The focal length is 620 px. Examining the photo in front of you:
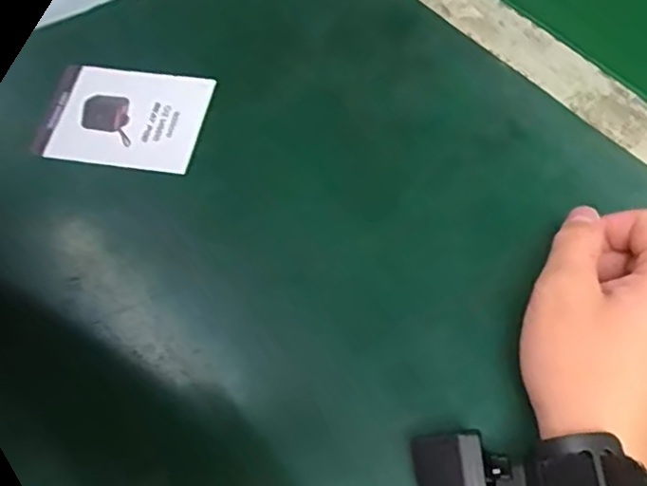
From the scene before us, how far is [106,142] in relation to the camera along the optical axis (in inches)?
14.78

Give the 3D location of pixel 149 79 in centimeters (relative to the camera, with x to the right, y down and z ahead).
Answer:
(-11.0, -10.3, 39.2)

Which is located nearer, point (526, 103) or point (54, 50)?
point (526, 103)

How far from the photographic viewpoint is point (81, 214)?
39.8 cm

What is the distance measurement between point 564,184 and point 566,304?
116 mm

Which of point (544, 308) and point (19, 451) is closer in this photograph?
point (544, 308)

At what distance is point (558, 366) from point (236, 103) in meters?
0.249

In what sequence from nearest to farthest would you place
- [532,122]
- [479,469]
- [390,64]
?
[479,469] → [532,122] → [390,64]

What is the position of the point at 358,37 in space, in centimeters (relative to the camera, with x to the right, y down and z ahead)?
(2.4, -14.0, 42.4)

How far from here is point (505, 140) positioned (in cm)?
36.5

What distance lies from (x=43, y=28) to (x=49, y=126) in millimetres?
96

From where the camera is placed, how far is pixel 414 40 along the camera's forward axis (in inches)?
16.15

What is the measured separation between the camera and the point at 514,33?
1.284ft

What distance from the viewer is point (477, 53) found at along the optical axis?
391mm

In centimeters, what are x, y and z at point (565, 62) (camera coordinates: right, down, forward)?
(14.8, -11.0, 38.0)

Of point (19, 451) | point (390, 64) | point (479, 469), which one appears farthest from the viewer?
point (390, 64)

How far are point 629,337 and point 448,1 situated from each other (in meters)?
0.260

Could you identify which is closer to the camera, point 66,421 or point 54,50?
point 66,421

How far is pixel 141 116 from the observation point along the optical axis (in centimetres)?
38.2

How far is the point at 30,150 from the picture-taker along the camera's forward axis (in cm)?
37.8

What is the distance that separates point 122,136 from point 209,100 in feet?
0.186

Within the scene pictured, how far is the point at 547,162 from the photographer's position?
348mm

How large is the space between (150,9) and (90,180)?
0.153m
